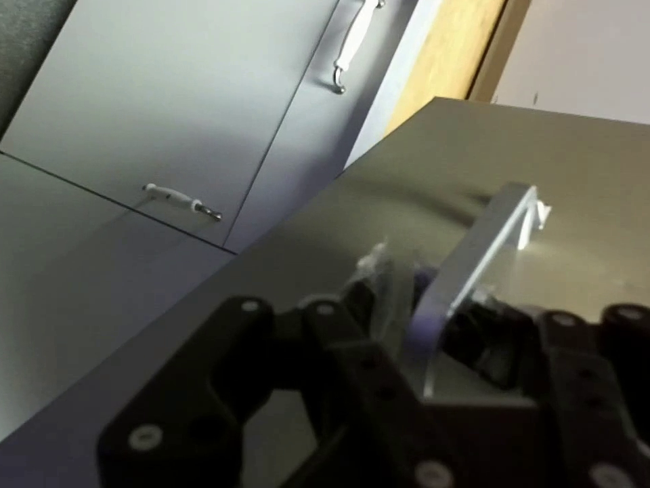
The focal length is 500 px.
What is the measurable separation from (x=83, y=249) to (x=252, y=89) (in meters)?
0.327

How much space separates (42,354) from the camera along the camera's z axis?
26.53 inches

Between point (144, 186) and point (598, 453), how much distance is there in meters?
0.664

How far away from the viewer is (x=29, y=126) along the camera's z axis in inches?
30.89

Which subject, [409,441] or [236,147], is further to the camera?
[236,147]

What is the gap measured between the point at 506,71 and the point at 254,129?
0.358 metres

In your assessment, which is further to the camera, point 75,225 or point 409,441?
point 75,225

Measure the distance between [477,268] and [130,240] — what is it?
59.2cm

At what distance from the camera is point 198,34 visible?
702 mm

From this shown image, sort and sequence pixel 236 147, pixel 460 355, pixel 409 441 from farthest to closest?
pixel 236 147 > pixel 460 355 > pixel 409 441

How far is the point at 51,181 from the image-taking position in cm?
73.8

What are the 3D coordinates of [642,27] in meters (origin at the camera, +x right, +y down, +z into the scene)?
(0.398, -0.272, 0.647)

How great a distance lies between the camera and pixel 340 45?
629 millimetres

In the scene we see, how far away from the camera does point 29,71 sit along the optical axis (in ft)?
3.073

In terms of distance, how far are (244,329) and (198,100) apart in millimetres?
620

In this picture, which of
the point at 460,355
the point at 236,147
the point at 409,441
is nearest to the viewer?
the point at 409,441

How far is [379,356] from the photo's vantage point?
0.100 m

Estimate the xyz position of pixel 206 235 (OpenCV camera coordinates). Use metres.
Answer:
(-0.152, -0.011, 0.626)

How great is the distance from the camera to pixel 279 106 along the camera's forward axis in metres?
0.632

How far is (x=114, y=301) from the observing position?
649 mm

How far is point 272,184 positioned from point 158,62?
27.9 centimetres

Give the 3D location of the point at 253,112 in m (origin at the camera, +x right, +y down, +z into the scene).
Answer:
(-0.093, -0.172, 0.642)
